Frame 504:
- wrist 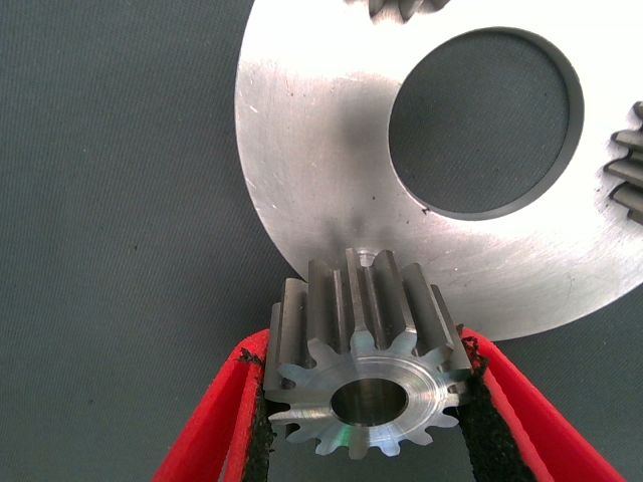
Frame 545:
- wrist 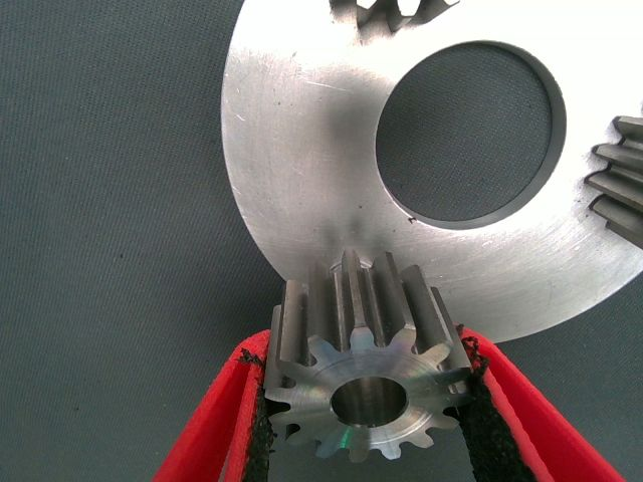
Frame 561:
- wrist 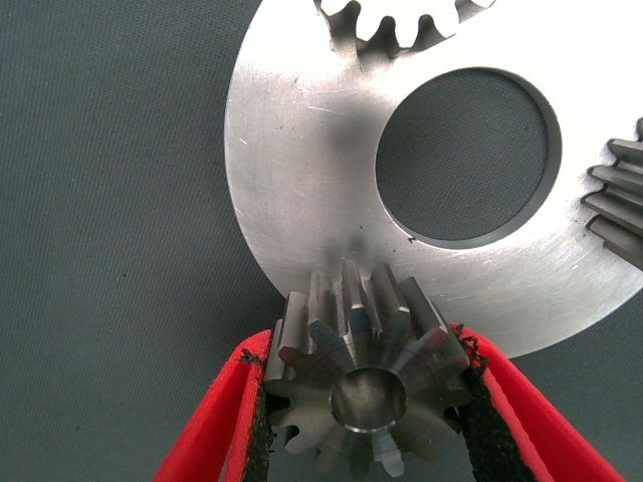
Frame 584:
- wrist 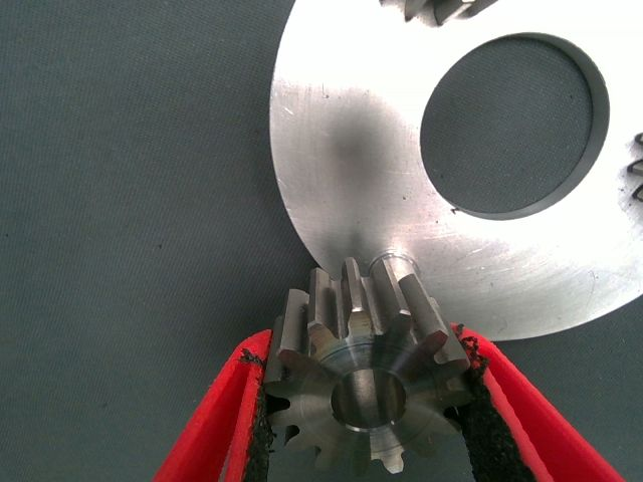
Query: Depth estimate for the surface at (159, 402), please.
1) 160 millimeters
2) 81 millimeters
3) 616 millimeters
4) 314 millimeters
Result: 1) 160 millimeters
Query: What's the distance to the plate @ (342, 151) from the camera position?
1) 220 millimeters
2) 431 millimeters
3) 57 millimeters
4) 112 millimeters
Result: 4) 112 millimeters
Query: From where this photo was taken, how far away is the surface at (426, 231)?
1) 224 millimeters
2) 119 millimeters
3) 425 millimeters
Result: 2) 119 millimeters
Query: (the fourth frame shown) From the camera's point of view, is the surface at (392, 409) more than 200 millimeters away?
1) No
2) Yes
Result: 1) No
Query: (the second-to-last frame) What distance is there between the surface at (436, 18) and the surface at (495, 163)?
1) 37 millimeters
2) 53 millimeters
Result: 2) 53 millimeters
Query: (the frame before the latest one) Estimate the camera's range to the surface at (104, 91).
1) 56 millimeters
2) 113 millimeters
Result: 2) 113 millimeters
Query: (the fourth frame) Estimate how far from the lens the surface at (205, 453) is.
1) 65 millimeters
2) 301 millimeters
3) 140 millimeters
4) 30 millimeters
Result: 1) 65 millimeters
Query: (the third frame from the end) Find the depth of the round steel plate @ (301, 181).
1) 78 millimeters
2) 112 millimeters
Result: 2) 112 millimeters
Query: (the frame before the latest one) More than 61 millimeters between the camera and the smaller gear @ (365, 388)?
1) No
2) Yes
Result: 2) Yes
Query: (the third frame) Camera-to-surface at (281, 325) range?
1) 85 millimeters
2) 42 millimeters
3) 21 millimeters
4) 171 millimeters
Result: 1) 85 millimeters
